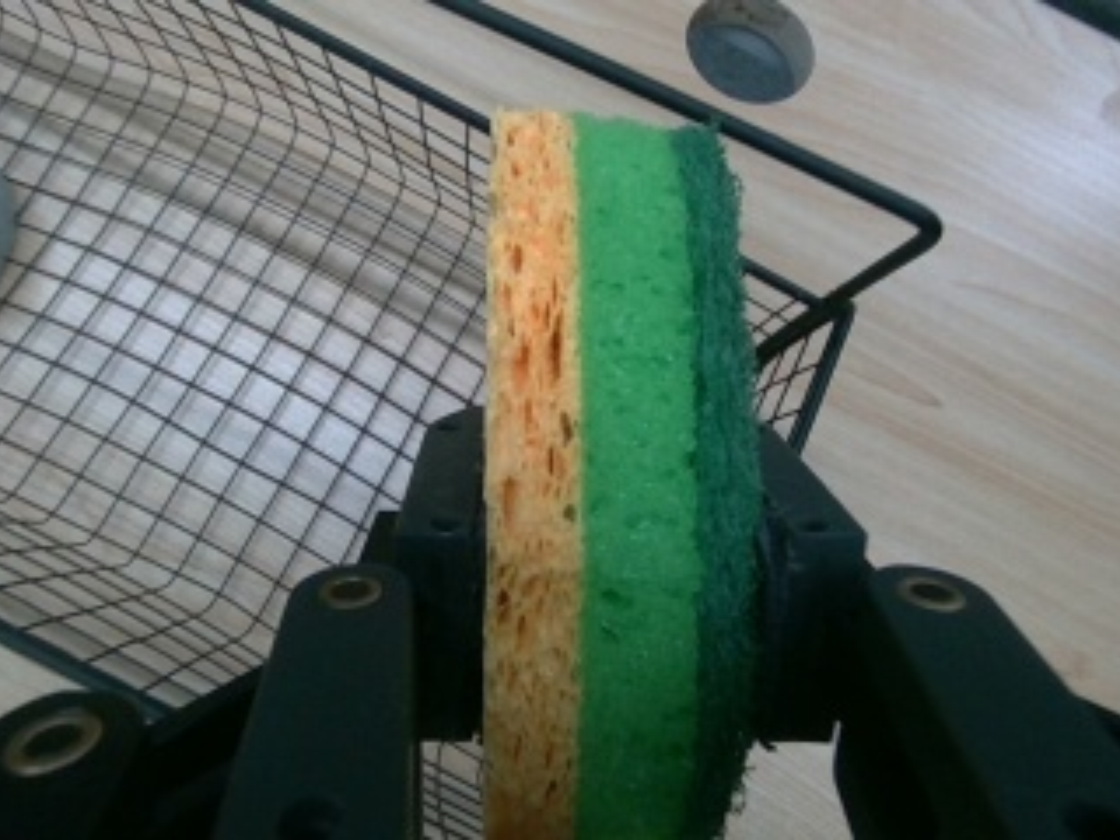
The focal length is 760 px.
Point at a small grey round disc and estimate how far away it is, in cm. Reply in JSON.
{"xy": [750, 43], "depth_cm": 29.6}
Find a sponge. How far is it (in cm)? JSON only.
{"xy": [621, 435], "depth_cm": 7.4}
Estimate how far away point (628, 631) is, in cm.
7.1
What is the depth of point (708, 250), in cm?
7.9
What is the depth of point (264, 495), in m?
0.23
